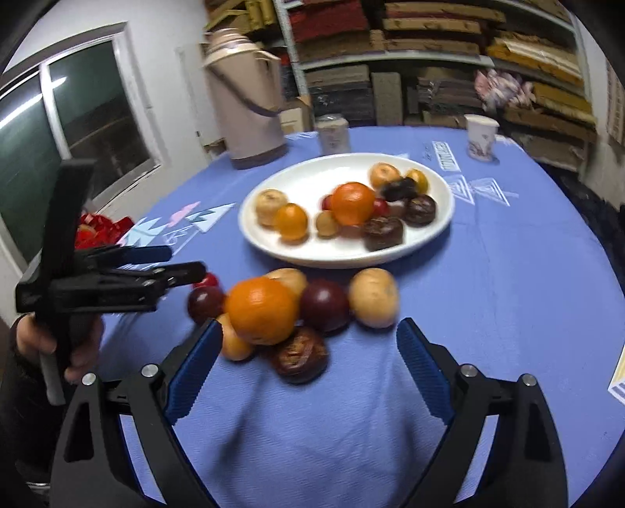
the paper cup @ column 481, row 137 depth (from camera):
0.33 metres.
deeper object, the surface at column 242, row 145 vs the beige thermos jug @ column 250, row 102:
The surface at column 242, row 145.
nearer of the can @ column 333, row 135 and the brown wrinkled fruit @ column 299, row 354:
The brown wrinkled fruit.
